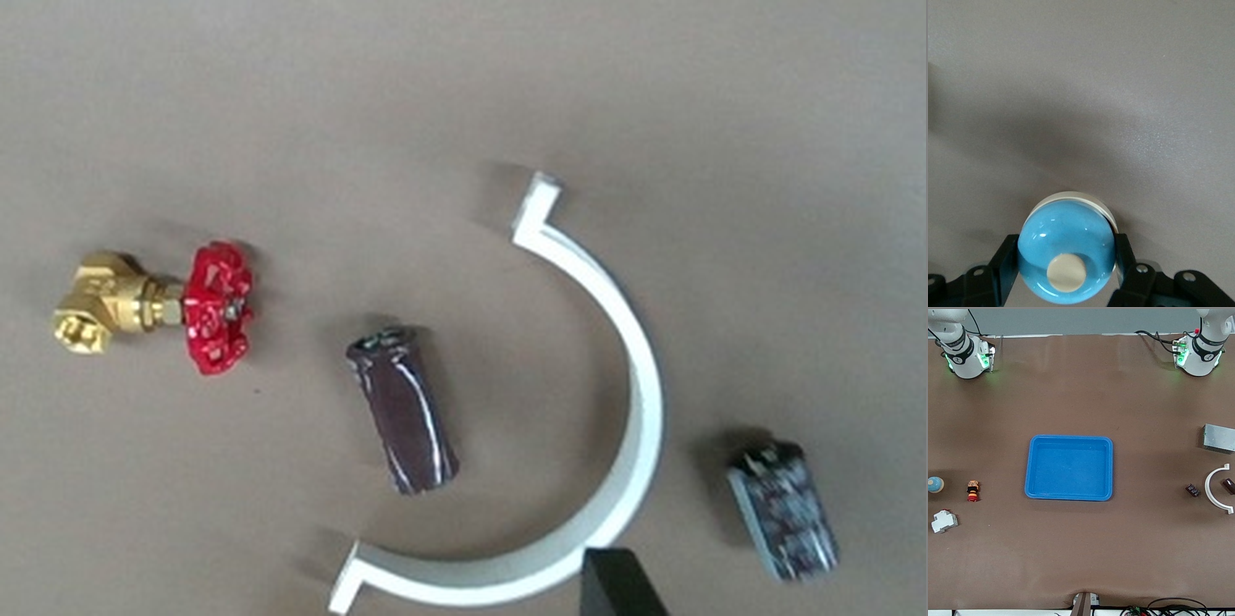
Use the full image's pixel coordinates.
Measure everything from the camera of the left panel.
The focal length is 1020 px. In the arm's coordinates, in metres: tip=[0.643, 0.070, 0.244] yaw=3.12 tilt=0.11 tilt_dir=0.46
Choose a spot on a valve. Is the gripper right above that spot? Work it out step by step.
Valve: at (187, 310)
Going straight down, the gripper lands at: (382, 281)
Gap right in the image ≈ -0.070 m
Gap up in the image ≈ -0.002 m
Image right, in the arm's axes = (cos(yaw), sin(yaw)) = (cos(3.12), sin(3.12)) = (-1.000, 0.022)
Image up, in the arm's axes = (-sin(yaw), cos(yaw)) = (-0.022, -1.000)
Move = gap right · image right + gap up · image up = -0.070 · (-1.000, 0.022) + (-0.002) · (-0.022, -1.000) = (0.070, 0.000) m
Goal = tip + move = (0.643, 0.070) + (0.070, 0.000) = (0.713, 0.070) m
Length of the move = √(0.070² + 0.000²) = 0.070 m
Lined up (within 0.02 m)? 0.070 ≥ 0.02, so no
